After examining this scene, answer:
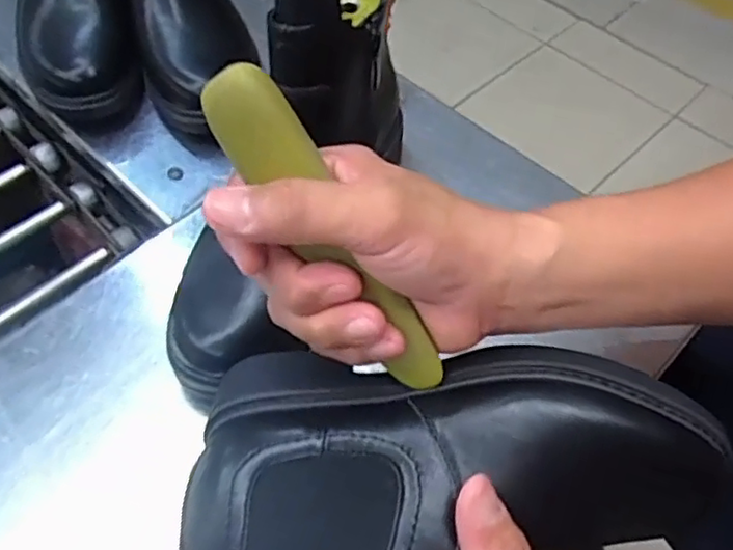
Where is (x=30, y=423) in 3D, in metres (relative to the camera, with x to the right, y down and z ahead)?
(-0.192, 0.085, 0.383)

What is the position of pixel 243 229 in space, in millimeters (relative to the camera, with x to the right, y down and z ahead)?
(-47, -17, 255)

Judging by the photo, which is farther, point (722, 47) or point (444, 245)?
point (722, 47)

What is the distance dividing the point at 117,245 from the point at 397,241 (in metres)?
0.323

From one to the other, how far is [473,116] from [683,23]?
696 mm

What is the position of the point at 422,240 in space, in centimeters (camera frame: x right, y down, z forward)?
(2.1, -1.3, 25.7)

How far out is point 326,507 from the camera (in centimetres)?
27.8

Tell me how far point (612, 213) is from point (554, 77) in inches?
61.95

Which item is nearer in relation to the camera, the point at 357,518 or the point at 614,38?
the point at 357,518

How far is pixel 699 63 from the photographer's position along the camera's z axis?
5.771 ft

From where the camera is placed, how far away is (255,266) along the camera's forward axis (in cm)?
27.3

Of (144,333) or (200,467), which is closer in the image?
(200,467)

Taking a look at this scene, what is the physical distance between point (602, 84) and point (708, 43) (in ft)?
1.192

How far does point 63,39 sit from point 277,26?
0.254 metres

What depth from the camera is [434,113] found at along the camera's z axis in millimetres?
522

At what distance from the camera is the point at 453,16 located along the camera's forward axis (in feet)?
6.087

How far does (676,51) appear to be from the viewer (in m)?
1.791

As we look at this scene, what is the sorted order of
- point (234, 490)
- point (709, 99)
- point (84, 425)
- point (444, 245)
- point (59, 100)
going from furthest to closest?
point (709, 99) → point (59, 100) → point (84, 425) → point (234, 490) → point (444, 245)

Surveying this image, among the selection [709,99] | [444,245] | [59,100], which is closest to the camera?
[444,245]

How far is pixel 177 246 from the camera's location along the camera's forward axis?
17.24 inches

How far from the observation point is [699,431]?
0.303 meters

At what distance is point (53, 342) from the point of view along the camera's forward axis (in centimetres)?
40.9

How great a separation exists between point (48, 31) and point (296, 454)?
38.9 cm
